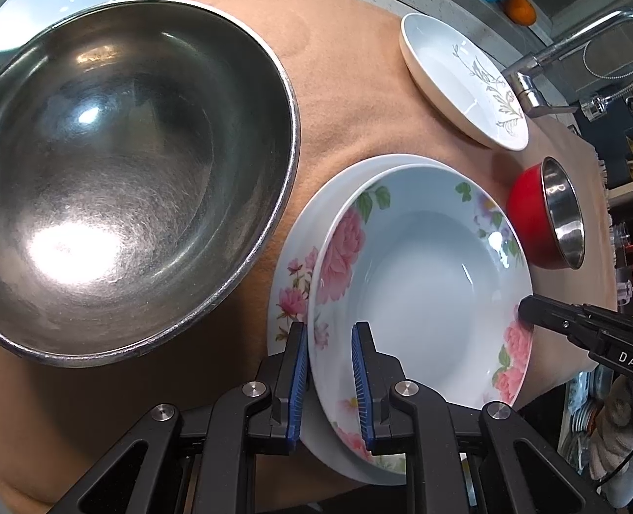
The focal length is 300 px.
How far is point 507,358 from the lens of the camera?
176mm

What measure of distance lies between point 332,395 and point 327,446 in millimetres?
25

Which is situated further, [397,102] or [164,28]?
[397,102]

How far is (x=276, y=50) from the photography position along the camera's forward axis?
0.589 feet

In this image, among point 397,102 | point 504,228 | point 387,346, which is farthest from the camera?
point 397,102

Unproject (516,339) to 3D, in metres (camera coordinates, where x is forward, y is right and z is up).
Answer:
(0.178, 0.144, -0.061)

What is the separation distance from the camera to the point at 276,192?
3.56 inches

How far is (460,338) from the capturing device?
0.18 metres

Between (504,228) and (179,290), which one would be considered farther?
(504,228)

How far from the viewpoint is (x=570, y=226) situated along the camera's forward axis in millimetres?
238

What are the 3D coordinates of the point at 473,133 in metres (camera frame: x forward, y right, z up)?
(0.211, 0.129, 0.103)

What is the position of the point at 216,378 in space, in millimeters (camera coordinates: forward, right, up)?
(133, -49, -59)

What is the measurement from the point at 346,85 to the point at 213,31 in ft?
0.41

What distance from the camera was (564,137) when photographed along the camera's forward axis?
386mm

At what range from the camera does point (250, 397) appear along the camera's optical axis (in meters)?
0.08

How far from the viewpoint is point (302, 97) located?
0.18 m

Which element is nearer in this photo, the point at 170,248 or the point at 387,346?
the point at 170,248

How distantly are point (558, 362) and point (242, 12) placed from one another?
0.49m

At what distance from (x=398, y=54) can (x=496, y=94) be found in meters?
0.14

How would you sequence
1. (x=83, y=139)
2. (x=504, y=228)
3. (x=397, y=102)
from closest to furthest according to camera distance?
(x=83, y=139), (x=504, y=228), (x=397, y=102)

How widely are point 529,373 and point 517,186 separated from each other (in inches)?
7.43

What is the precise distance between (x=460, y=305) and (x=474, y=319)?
0.058ft

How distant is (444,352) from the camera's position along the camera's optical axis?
0.18 metres
